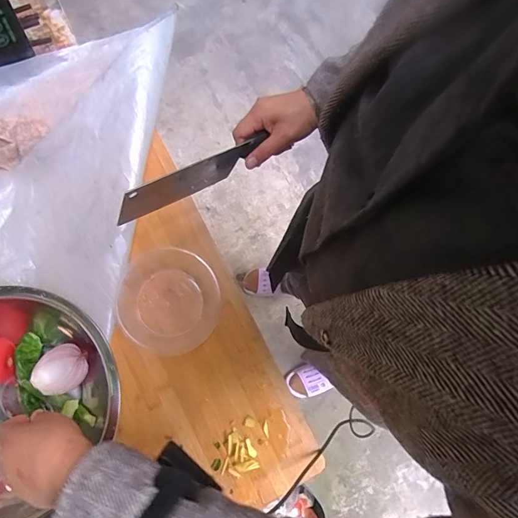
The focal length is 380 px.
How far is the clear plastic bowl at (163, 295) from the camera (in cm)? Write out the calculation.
Edges: (170, 247), (170, 357)
Real span ~ 15.8 cm
Span in pixels = 357 - 247 = 110 px
Distance from the camera = focal length * real span / span in pixels = 380 * 15.8 / 110 = 54.6 cm
